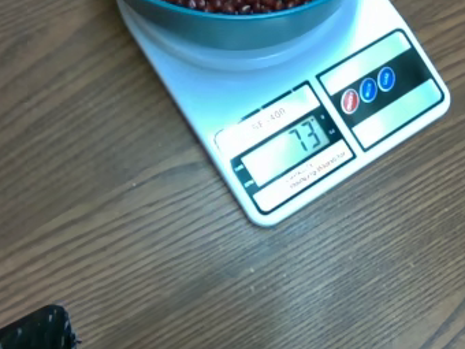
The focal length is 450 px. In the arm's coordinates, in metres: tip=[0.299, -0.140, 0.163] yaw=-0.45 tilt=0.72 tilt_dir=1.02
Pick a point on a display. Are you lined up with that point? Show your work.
Display: pixel (304, 140)
Going straight down, the gripper lands at: (262, 306)
Gap right in the image ≈ 0.021 m
Gap up in the image ≈ 0.096 m
Image right, in the arm's axes = (cos(yaw), sin(yaw)) = (cos(-0.45), sin(-0.45)) = (0.900, -0.435)
Image up, in the arm's axes = (-sin(yaw), cos(yaw)) = (0.435, 0.900)
Move = gap right × image right + gap up × image up = 0.021 × (0.900, -0.435) + 0.096 × (0.435, 0.900) = (0.061, 0.077) m
New position = tip + move = (0.299, -0.140) + (0.061, 0.077) = (0.360, -0.063) m
Length of the move = √(0.061² + 0.077²) = 0.098 m
Lined up (within 0.02 m)? 0.098 ≥ 0.02, so no
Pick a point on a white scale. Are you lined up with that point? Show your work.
White scale: pixel (300, 107)
Going straight down, the gripper lands at: (262, 306)
Gap right in the image ≈ 0.019 m
Gap up in the image ≈ 0.116 m
Image right, in the arm's axes = (cos(yaw), sin(yaw)) = (cos(-0.45), sin(-0.45)) = (0.900, -0.435)
Image up, in the arm's axes = (-sin(yaw), cos(yaw)) = (0.435, 0.900)
Move = gap right × image right + gap up × image up = 0.019 × (0.900, -0.435) + 0.116 × (0.435, 0.900) = (0.068, 0.096) m
New position = tip + move = (0.299, -0.140) + (0.068, 0.096) = (0.367, -0.044) m
Length of the move = √(0.068² + 0.096²) = 0.118 m
Lined up (within 0.02 m)? 0.118 ≥ 0.02, so no
